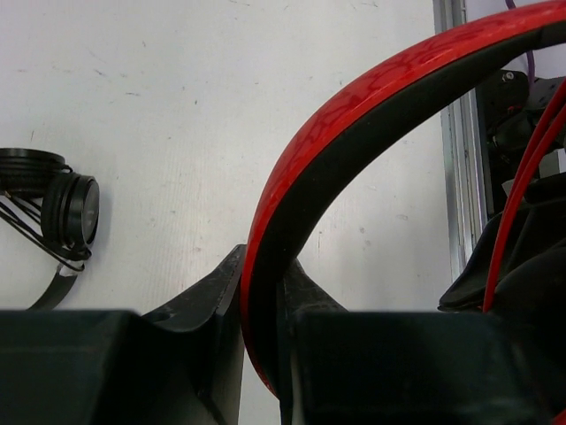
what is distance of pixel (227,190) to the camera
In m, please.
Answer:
0.376
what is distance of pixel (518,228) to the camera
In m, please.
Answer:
0.188
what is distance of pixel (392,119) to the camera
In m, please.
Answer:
0.085
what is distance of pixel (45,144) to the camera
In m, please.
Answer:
0.359
